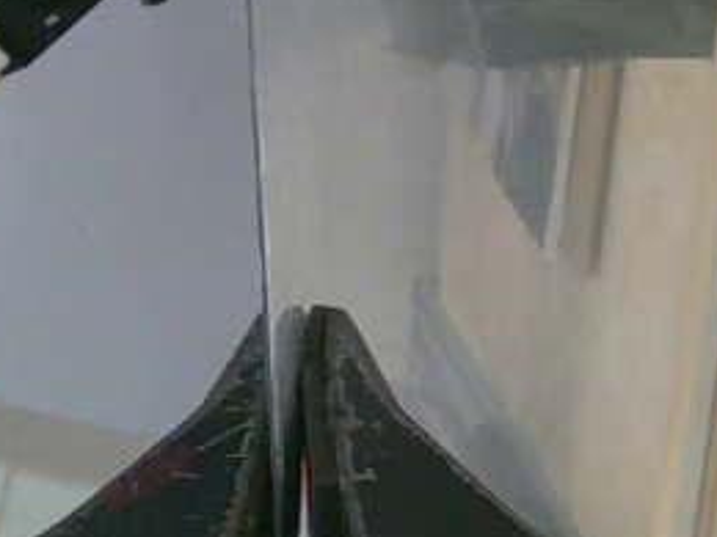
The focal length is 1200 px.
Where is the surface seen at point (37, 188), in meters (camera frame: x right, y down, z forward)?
(-0.222, -0.056, 0.820)

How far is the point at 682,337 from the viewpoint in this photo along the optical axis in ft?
1.386

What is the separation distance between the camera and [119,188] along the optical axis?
2.720 ft

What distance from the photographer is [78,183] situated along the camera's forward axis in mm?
823

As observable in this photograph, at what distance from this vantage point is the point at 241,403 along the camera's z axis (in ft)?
0.362

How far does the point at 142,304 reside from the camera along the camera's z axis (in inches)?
33.88

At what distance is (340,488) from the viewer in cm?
9.2

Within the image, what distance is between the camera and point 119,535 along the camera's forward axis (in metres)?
0.081

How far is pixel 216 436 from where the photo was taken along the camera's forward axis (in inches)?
4.00

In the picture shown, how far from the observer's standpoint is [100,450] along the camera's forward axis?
1.817 feet

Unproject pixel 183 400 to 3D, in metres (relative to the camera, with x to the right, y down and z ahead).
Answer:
(-0.130, 0.096, 0.891)
